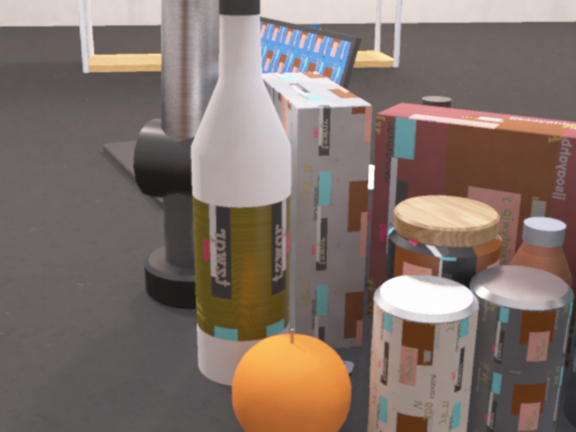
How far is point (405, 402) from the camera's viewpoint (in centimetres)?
49.5

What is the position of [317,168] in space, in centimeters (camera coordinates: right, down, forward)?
(2.3, -3.7, 62.3)

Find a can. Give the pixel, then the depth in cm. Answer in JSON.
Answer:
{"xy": [518, 349], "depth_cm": 50.0}

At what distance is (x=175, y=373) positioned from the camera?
64.1cm

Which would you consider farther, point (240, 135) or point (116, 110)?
point (116, 110)

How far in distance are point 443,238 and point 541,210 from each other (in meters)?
0.13

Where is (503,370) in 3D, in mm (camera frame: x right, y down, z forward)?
(139, 100, 508)

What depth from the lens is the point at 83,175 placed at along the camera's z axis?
117.7 cm

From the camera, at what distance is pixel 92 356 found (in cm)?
66.6

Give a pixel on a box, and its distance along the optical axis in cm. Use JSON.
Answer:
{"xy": [326, 203], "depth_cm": 63.4}

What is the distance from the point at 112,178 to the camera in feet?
3.81

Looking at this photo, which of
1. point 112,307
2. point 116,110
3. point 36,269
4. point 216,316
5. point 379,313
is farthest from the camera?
point 116,110

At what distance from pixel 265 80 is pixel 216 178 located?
0.587 ft

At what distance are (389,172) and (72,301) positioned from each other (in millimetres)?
333

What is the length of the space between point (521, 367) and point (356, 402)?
0.15m

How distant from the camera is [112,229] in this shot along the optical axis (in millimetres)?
956

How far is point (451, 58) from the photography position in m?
2.39

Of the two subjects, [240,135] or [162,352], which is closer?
[240,135]

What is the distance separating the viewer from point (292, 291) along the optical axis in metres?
0.67
